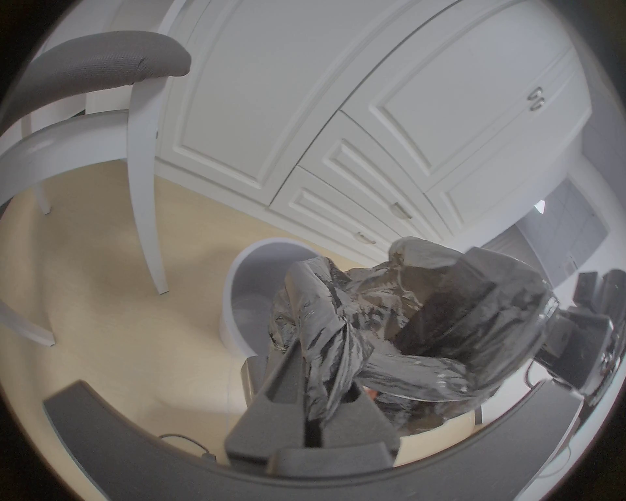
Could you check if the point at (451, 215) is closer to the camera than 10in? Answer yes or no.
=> no
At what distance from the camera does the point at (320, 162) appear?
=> about 437mm
